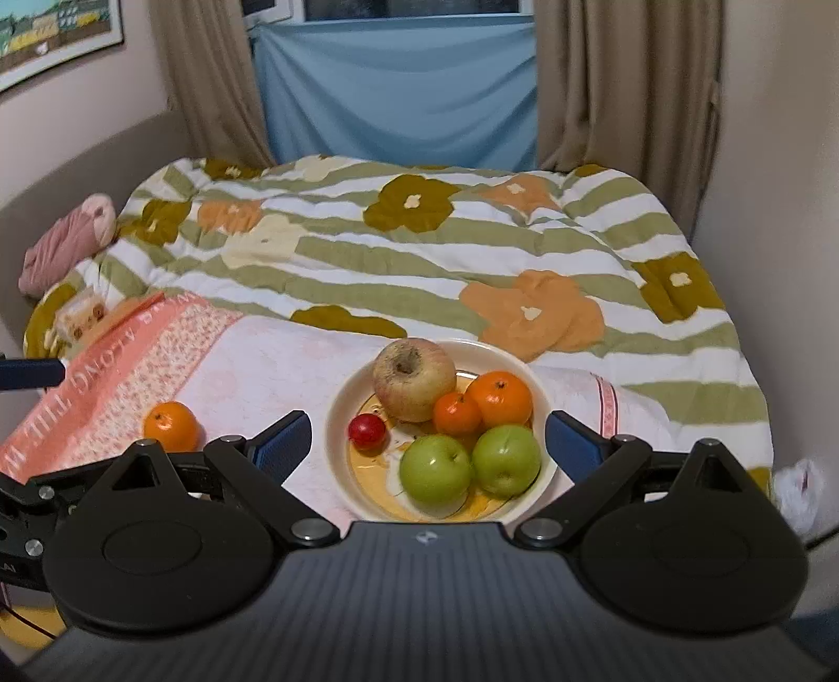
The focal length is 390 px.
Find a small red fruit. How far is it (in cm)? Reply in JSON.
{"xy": [367, 430], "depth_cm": 31.3}
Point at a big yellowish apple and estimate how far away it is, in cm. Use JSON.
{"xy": [415, 378], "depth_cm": 31.0}
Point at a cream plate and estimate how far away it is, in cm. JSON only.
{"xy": [336, 420], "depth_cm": 32.9}
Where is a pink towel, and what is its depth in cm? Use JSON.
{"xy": [252, 368], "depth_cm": 41.3}
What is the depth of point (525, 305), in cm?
73.5
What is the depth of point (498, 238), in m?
0.845
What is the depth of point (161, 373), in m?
0.409
